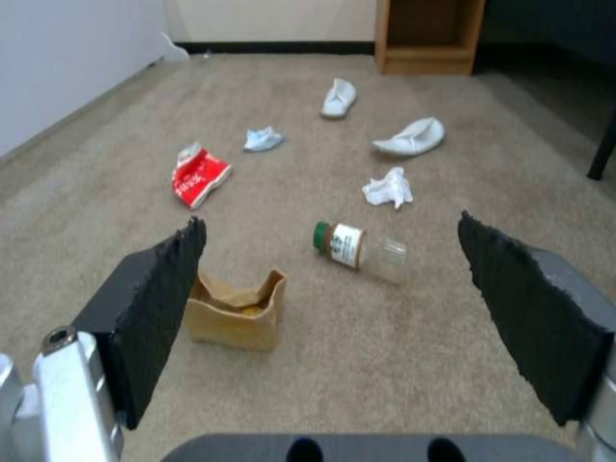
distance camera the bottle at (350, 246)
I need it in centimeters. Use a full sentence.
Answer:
In camera coordinates, the bottle at (350, 246) has a depth of 53.6 cm.
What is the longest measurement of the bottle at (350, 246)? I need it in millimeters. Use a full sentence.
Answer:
The longest visible dimension of the bottle at (350, 246) is 163 mm.
